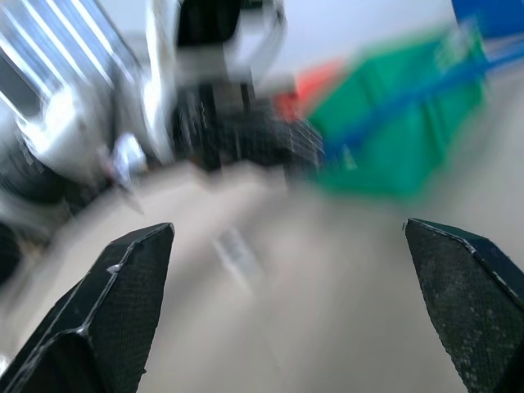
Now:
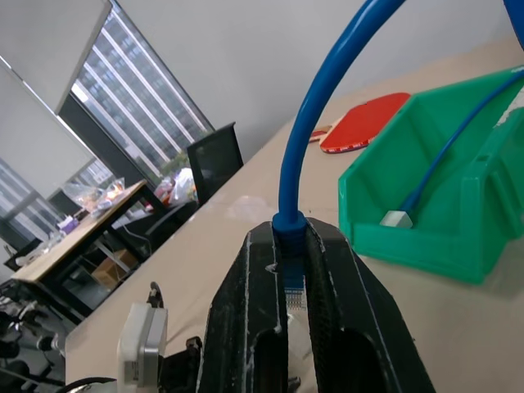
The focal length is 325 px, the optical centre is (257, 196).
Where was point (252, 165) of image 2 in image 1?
hidden
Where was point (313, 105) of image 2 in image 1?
moved
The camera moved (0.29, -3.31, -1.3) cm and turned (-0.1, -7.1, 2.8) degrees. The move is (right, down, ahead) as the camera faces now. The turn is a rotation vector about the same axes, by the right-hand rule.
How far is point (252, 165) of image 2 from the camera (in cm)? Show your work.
In image 1: hidden, so can't triangulate
Depth ≈ 78.5 cm
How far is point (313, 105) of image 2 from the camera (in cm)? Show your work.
In image 1: it moved, so can't triangulate
Depth ≈ 7.1 cm
